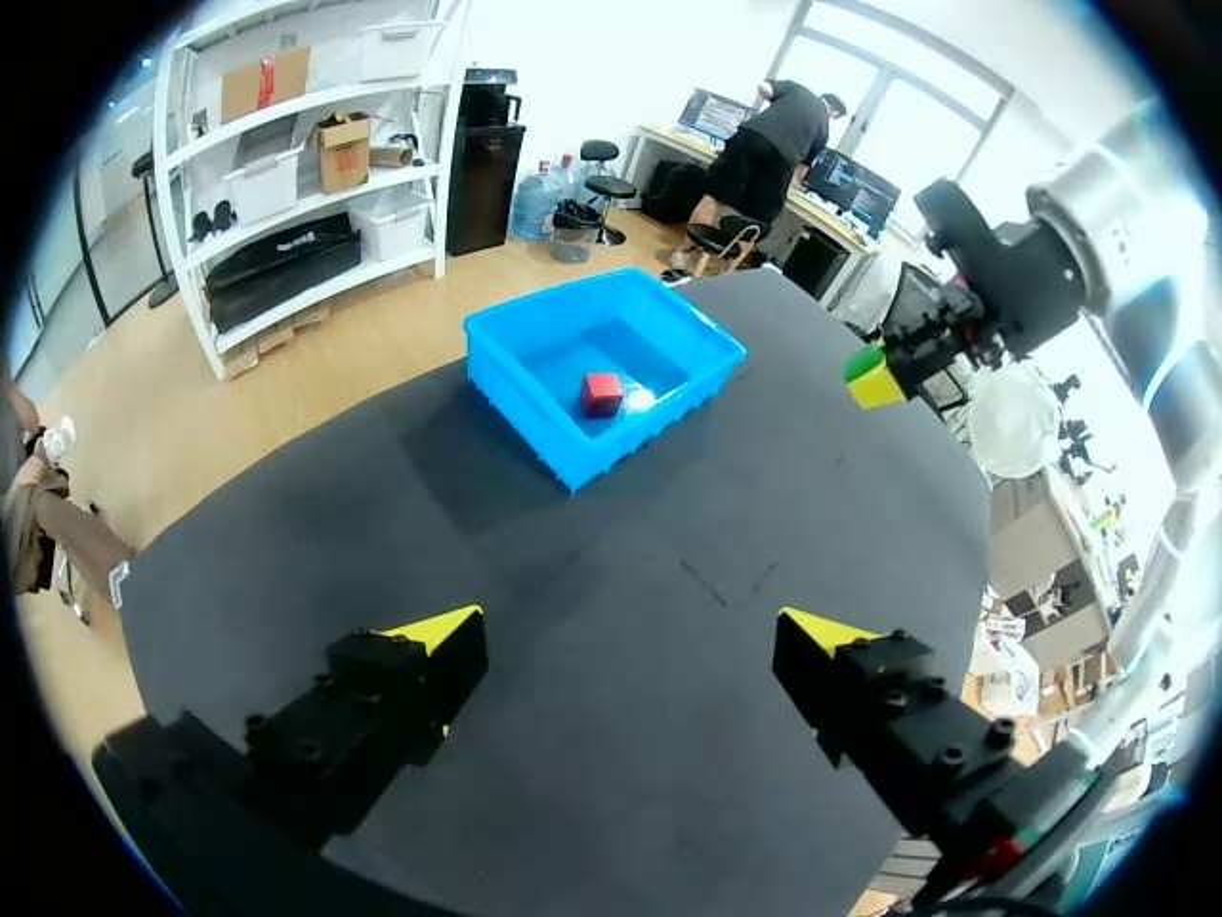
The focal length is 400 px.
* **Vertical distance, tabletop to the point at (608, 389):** 0.034m
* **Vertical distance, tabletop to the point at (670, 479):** 0.000m
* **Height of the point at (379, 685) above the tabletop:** 0.196m
